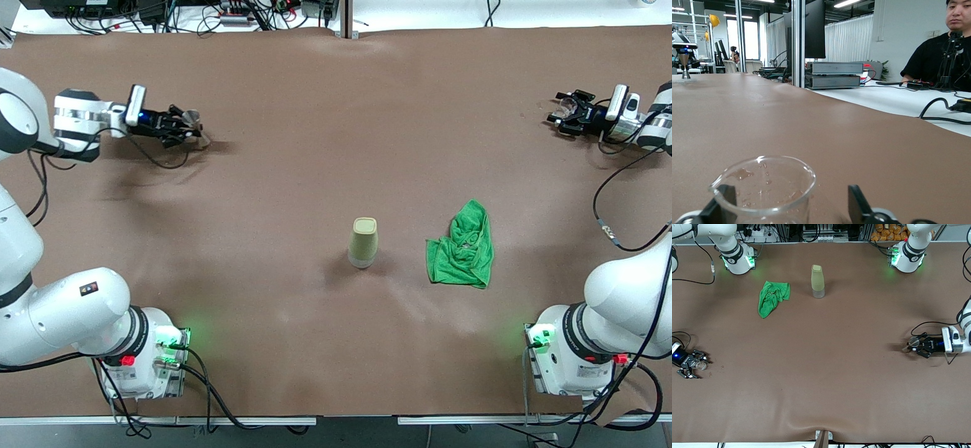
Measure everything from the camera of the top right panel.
Question: how much distance between gripper fingers and the cup seen at (764, 194)
Say it as you would aloud.
Answer: Two centimetres.

